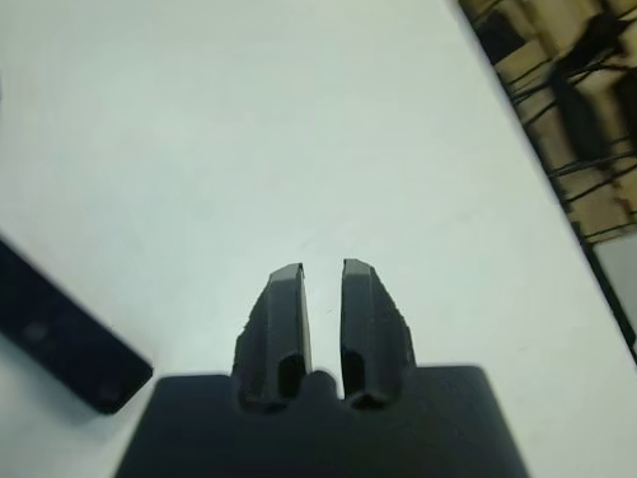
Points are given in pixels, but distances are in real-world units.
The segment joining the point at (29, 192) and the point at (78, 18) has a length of 11cm.
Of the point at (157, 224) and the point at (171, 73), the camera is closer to the point at (157, 224).
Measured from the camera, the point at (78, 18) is 23cm away.
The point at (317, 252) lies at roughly 26cm from the camera.
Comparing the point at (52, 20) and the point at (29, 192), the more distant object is the point at (52, 20).
